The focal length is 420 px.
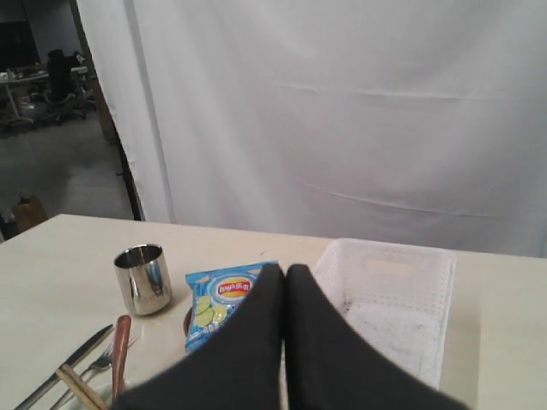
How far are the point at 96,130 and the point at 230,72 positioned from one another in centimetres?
450.6

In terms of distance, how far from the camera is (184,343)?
538 mm

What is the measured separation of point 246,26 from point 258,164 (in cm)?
37.2

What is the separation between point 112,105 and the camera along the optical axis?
126.6cm

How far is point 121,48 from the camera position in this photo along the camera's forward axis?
115.7 centimetres

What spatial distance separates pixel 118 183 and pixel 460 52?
2.993 meters

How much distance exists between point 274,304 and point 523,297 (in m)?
0.562

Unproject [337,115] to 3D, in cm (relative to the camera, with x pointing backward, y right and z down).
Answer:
(-106.2, 16.3, -22.7)

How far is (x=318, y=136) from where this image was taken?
1110 mm

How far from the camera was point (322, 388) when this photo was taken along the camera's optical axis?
0.061 m

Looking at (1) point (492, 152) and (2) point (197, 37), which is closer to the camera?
(1) point (492, 152)

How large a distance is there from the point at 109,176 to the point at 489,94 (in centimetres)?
326.4

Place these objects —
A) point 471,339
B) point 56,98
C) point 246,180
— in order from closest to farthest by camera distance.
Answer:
point 471,339 < point 246,180 < point 56,98

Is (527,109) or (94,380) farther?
(527,109)

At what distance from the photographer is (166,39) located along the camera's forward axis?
1.131m

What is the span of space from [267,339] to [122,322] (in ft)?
1.378

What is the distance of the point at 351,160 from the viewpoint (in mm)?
1110

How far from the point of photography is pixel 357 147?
1.087 meters

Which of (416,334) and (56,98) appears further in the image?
(56,98)

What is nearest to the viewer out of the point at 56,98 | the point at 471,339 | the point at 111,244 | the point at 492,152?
the point at 471,339

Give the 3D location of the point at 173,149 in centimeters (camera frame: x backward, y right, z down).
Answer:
(-129.3, -30.8, -17.0)

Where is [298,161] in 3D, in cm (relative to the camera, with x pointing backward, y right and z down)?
(-116.8, 6.9, -12.0)

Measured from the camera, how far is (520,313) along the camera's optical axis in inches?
20.47
